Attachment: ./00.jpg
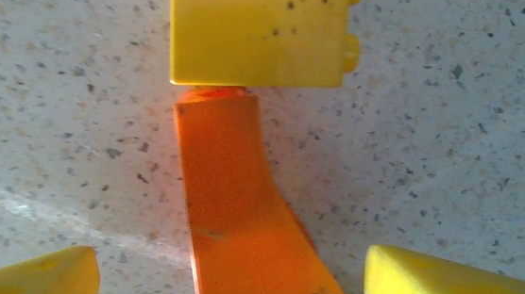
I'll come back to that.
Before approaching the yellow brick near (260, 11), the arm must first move 0.006 metres to the right and 0.060 metres up.
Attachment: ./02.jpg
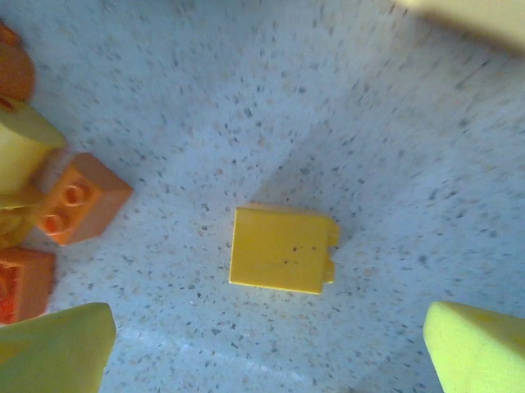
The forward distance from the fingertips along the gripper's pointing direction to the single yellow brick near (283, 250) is 0.039 metres.
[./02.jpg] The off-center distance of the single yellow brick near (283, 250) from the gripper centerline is 0.006 metres to the right.
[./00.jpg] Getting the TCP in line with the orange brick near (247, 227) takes 0.005 metres to the right and 0.005 metres up.
